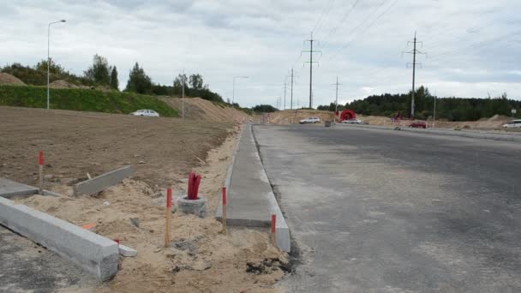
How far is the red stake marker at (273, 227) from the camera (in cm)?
552.0
